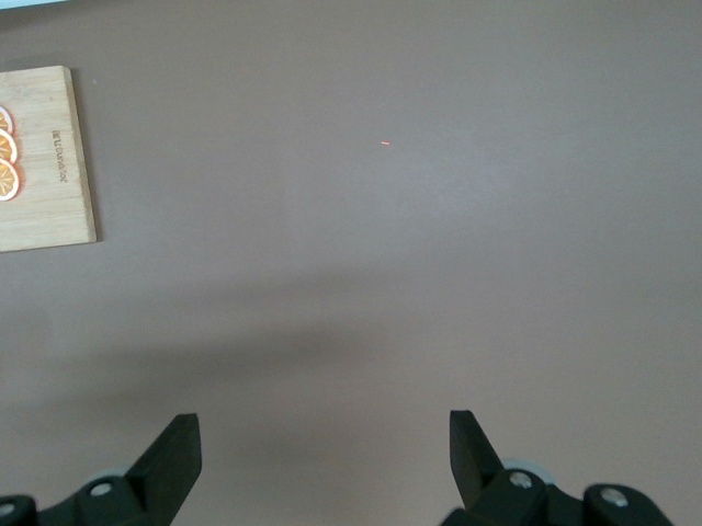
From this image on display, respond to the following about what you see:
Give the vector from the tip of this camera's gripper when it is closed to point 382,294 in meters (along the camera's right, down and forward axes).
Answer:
(0.050, -0.019, 0.422)

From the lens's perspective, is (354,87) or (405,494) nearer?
(354,87)

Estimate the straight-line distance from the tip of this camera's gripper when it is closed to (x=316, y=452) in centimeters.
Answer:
50.2

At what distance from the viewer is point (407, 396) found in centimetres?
60.0

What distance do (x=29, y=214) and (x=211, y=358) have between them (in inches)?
12.83

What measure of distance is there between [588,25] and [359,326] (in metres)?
0.490

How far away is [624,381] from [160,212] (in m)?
0.686

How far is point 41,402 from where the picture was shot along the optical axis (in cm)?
63.2

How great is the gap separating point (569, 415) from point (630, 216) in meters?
0.285

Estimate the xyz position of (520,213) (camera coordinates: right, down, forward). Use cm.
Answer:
(22.2, -6.9, 56.4)

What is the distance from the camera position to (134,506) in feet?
0.321

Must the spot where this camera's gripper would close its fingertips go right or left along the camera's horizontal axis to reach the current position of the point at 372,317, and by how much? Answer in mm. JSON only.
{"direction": "right", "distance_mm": 37}

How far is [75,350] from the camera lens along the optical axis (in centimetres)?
62.0

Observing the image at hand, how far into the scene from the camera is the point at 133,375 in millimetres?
619

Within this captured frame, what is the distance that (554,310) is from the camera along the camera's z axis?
1.888ft

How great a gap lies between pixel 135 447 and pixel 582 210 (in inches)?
28.49

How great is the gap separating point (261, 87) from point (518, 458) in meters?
0.626

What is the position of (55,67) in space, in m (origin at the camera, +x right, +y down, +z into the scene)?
(-0.403, -0.267, 0.567)

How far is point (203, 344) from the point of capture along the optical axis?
0.608m

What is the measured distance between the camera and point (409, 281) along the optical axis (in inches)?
22.91

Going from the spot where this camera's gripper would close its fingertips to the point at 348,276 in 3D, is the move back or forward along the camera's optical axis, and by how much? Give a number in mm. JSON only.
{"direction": "forward", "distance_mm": 422}

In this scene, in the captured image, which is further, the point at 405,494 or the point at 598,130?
the point at 405,494

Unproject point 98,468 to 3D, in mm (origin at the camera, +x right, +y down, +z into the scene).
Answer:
(-388, 310, 638)

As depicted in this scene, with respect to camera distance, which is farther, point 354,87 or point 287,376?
point 287,376

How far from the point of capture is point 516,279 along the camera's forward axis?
57.4 centimetres
